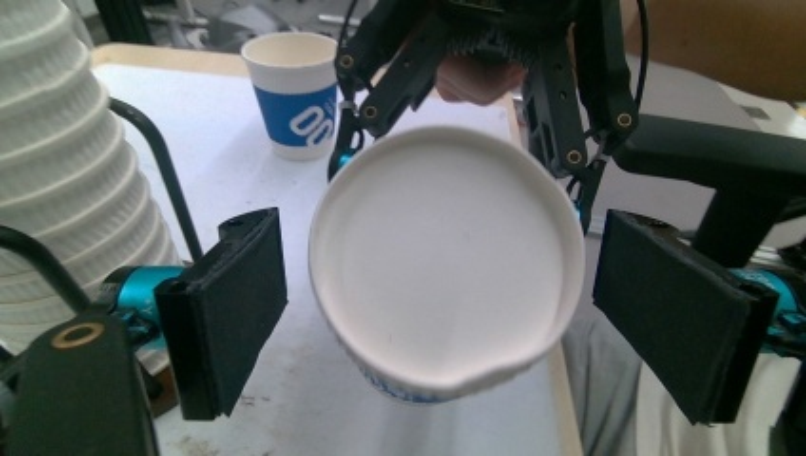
How long is it, the cup @ 280,69, in cm? Round it. Format: JSON

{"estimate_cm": 11}

check: width of the cup @ 280,69 < 20 centimetres? Format: JSON

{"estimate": true}

The cup @ 280,69 — depth, in cm? Round it. Format: JSON

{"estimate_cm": 31}

